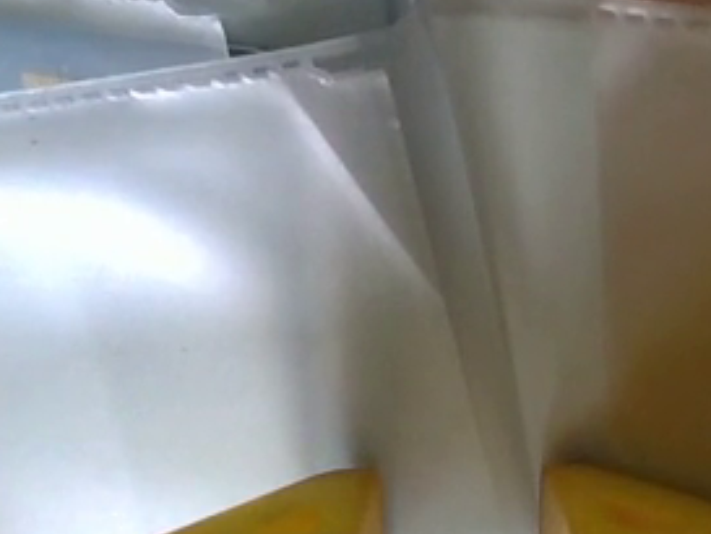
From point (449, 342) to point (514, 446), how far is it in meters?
0.012

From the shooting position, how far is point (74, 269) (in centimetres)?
10.8

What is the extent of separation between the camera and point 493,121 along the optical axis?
0.078 meters

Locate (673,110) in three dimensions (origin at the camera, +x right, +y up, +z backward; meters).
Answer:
(0.023, 0.011, -0.070)

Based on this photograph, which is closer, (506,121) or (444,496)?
(506,121)

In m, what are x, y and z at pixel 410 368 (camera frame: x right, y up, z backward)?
(0.005, -0.009, -0.094)

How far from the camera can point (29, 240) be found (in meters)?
0.109

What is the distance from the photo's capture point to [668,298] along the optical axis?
0.078 meters

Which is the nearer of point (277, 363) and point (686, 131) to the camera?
point (686, 131)

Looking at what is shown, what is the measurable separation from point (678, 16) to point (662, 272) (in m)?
0.020

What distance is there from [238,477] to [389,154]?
47 mm

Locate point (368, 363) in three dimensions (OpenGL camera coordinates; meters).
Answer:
(0.001, -0.009, -0.096)

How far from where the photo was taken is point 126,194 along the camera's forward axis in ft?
0.321

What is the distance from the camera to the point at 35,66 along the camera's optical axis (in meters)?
0.103

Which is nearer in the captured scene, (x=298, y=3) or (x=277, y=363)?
(x=298, y=3)

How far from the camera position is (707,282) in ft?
0.247

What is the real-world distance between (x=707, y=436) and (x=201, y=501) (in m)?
0.060

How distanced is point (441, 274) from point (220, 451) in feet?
0.126

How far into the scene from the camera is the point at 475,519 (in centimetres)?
10.1

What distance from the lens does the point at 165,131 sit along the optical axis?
91 mm
